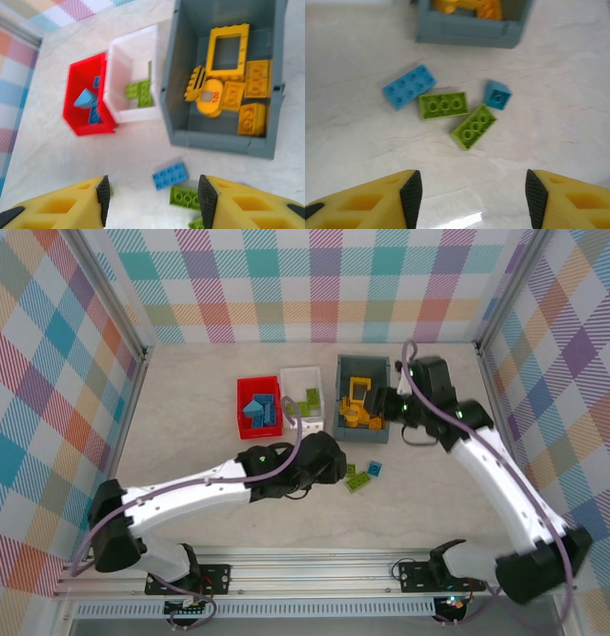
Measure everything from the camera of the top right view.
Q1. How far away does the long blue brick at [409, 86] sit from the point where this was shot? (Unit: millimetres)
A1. 264

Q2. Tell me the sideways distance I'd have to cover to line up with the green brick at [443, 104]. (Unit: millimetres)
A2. left by 38

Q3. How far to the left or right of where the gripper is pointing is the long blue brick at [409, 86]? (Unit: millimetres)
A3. left by 80

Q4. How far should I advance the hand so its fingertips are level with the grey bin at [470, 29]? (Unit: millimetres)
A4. 223

